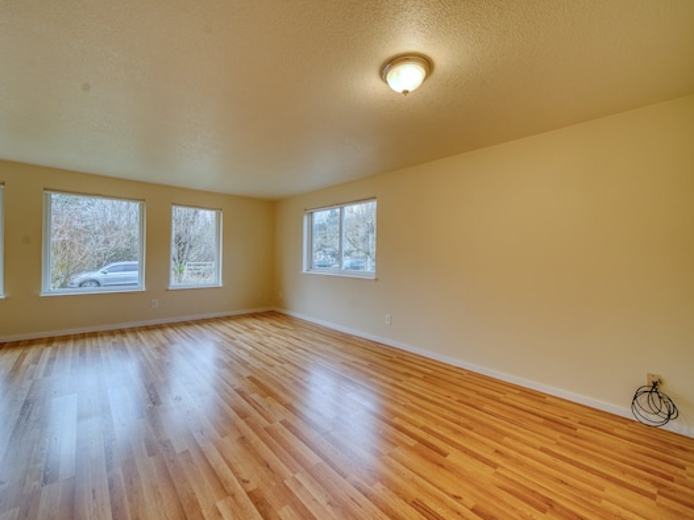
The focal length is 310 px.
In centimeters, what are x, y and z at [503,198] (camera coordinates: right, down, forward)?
(156, -62, 306)

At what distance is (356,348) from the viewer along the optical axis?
13.2ft

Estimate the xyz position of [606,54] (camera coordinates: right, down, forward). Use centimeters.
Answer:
(145, -115, 171)

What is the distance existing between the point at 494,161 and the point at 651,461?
8.36ft

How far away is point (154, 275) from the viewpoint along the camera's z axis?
505cm

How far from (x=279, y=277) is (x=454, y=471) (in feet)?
16.6

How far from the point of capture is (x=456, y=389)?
2.86m

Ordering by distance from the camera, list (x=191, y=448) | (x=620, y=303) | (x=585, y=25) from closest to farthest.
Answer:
(x=585, y=25)
(x=191, y=448)
(x=620, y=303)

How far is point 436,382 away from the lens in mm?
2994

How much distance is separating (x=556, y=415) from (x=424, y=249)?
2.00 m

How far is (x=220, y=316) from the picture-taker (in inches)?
227

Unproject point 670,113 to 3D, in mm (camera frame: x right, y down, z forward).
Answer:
(2322, -1054, 2203)

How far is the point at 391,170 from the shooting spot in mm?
4120

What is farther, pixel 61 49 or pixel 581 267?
pixel 581 267

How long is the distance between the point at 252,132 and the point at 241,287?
12.7 feet

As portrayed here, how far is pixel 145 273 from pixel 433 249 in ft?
14.8

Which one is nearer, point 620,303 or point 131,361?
point 620,303

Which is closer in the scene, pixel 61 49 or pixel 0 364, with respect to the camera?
pixel 61 49

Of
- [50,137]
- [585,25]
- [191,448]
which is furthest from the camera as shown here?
[50,137]

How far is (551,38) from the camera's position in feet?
5.20

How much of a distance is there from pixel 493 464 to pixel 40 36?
3.46 metres

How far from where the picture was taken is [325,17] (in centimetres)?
146

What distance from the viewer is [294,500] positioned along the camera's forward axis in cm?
154
